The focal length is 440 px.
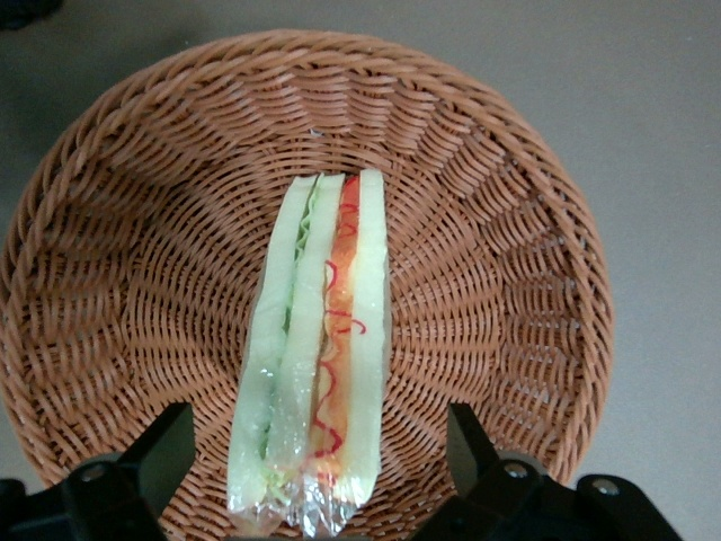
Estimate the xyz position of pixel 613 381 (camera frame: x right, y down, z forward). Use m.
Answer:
(0.158, 0.066, 0.274)

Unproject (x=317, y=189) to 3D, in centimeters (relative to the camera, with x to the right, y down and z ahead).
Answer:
(-2.2, -4.1, 20.7)

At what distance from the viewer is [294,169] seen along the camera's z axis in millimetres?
225

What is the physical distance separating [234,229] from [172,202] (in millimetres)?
34

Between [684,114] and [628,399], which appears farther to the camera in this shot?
[628,399]

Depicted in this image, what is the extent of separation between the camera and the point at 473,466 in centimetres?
11.6

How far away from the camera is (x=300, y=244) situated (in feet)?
0.608

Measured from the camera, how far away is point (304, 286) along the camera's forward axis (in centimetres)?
17.1

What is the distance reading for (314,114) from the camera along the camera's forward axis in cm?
21.3

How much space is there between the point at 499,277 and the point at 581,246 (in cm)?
5.1

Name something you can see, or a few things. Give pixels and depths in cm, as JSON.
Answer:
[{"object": "sandwich", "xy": [321, 338], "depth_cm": 15.7}]

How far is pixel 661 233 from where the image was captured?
263 millimetres

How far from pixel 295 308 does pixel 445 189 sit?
0.382 feet

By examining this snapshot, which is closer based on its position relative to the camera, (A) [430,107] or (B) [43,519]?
(B) [43,519]

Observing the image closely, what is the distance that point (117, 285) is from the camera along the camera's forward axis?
0.240m

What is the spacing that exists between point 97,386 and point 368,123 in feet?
0.667

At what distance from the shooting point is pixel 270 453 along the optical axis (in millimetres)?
134

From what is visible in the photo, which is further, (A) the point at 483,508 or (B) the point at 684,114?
(B) the point at 684,114
